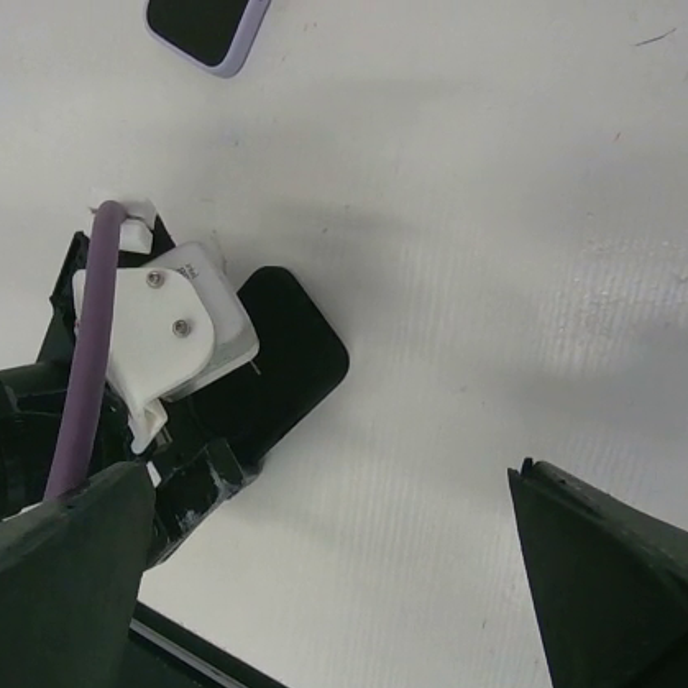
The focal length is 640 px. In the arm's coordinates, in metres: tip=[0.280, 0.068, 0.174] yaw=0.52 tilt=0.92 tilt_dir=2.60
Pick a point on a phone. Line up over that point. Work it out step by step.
Phone: at (210, 32)
Spot straight below the gripper: (526, 406)
Error right in the picture ≈ -0.170 m
Error up in the picture ≈ 0.191 m
Picture right, in the arm's axes = (cos(yaw), sin(yaw)) = (cos(0.52), sin(0.52)) = (0.868, 0.497)
Picture up, in the arm's axes = (-sin(yaw), cos(yaw)) = (-0.497, 0.868)
Move = error right × picture right + error up × picture up = -0.170 × (0.868, 0.497) + 0.191 × (-0.497, 0.868) = (-0.242, 0.081) m
Goal = tip + move = (0.280, 0.068) + (-0.242, 0.081) = (0.038, 0.149) m
Distance to move = √((-0.242)² + 0.081²) = 0.255 m
Already lined up (within 0.02 m)? 0.255 ≥ 0.02, so no
